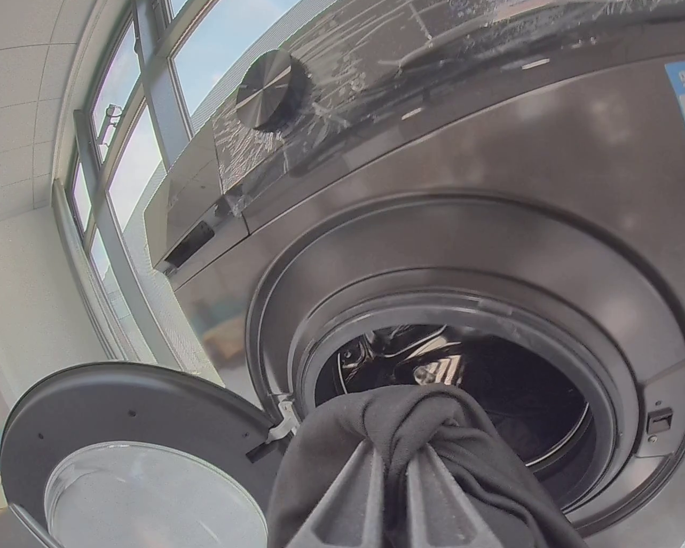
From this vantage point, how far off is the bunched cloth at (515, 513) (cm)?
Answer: approximately 5.7 cm
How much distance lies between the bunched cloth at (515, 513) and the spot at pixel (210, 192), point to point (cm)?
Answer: approximately 29.2 cm
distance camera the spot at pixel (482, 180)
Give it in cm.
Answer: approximately 13.8 cm
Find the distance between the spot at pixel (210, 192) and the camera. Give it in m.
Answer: approximately 0.240 m
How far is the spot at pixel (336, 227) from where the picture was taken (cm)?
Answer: approximately 19.8 cm
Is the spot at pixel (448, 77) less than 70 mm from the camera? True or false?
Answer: false
